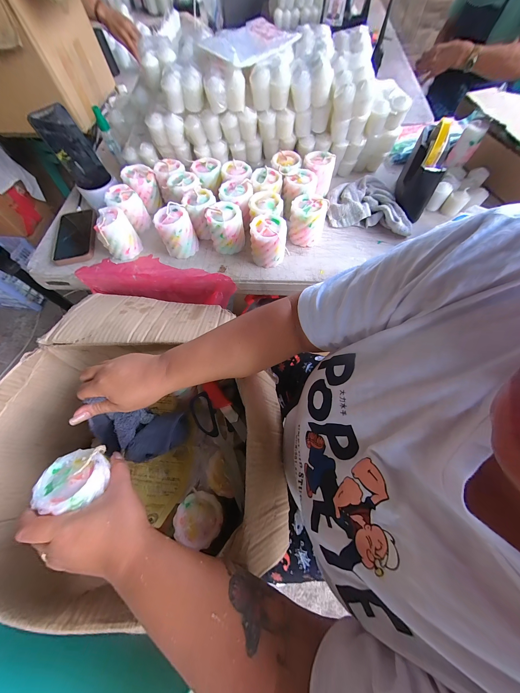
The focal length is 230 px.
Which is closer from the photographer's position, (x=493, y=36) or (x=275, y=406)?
(x=275, y=406)

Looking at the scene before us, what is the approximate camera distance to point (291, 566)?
0.409m

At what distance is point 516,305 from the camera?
0.145 m

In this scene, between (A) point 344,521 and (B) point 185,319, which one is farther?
(B) point 185,319

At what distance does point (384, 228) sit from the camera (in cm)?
49.6

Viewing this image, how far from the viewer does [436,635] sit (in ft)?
0.429

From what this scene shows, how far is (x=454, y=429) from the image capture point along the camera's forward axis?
155mm

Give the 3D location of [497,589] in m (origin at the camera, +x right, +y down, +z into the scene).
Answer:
(0.129, 0.132, 0.123)

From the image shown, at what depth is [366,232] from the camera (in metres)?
0.496

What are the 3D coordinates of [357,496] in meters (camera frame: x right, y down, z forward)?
(0.080, 0.124, 0.186)

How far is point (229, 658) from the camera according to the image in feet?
0.607

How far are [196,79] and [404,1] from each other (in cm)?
157.8

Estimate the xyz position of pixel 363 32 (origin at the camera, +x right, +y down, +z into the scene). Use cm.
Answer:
(21.1, -63.6, 45.6)

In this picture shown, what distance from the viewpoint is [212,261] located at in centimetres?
47.6

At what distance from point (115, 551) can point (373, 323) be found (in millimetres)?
344

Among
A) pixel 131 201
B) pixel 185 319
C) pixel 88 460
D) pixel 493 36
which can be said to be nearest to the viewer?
pixel 88 460

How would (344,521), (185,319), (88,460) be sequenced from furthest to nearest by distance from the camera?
(185,319) → (88,460) → (344,521)

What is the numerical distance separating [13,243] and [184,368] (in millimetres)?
1643

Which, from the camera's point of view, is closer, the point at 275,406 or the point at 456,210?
the point at 275,406

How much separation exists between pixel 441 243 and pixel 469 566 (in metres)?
0.219

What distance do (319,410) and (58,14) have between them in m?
1.155

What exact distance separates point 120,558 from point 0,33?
3.525 feet

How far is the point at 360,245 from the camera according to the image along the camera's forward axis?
0.483m
